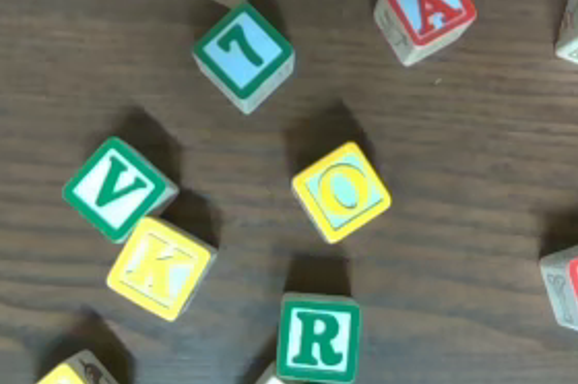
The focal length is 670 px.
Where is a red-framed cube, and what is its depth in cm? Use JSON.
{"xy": [426, 13], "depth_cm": 26.8}
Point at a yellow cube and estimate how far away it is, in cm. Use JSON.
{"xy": [339, 188], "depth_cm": 25.9}
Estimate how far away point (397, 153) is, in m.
0.29
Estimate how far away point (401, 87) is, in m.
0.29
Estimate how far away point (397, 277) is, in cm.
28.7
